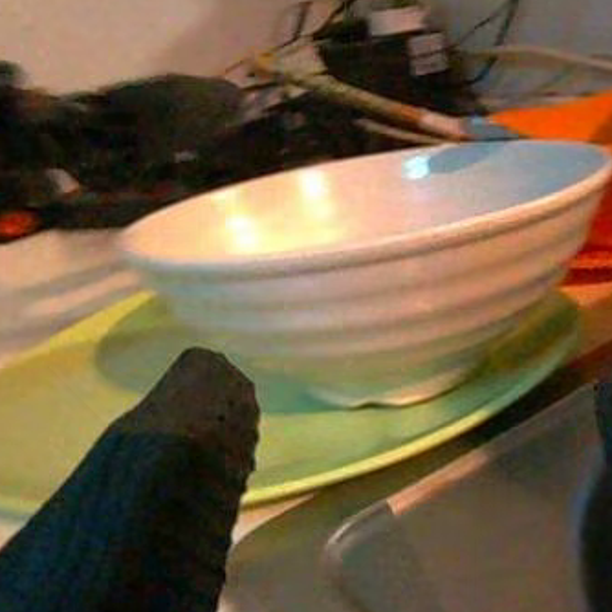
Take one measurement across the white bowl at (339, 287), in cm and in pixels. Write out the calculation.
Physical span ~ 11.8 cm
Opposite edges: (177, 316), (580, 246)
Span in the image = sqrt((580 - 177)**2 + (316 - 246)**2) = 409 px
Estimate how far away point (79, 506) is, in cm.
6.8
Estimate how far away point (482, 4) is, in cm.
66.7
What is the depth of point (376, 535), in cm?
18.9
